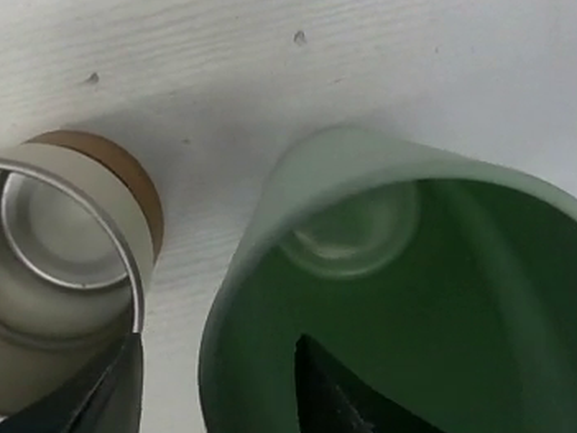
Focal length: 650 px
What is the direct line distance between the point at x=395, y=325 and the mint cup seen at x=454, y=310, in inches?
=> 0.8
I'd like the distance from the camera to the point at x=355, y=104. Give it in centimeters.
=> 23.8
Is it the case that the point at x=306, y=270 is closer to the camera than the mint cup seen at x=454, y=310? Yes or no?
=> no
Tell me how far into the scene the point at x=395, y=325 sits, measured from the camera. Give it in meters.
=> 0.216
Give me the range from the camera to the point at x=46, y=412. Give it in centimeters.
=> 8.7
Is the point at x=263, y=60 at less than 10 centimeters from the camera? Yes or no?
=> no
